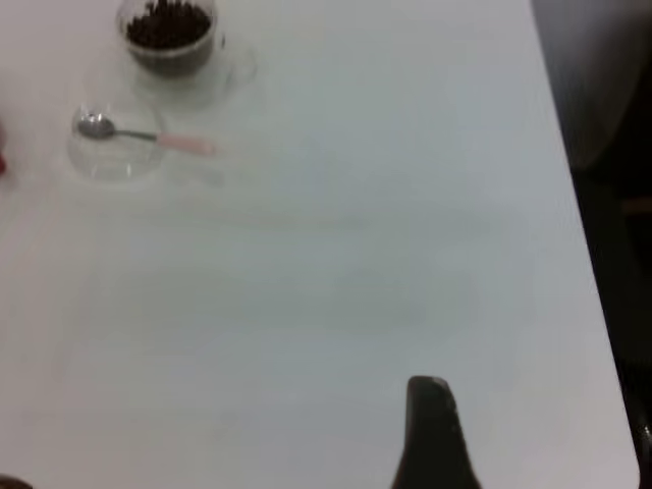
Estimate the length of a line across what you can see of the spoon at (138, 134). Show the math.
Physical size ~ 12.8 cm
Edge pixels: (77, 122), (215, 150)
Size in pixels = sqrt((215 - 77)**2 + (150 - 122)**2) = 141 px
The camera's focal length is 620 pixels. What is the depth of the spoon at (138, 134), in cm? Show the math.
Depth = focal length * physical size / size in pixels = 620 * 12.8 / 141 = 56.3 cm
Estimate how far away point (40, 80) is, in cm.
58.5
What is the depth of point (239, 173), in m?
0.547
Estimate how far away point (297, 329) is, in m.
0.481
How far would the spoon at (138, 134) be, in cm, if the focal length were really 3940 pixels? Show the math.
Depth = focal length * physical size / size in pixels = 3940 * 12.8 / 141 = 357.7 cm
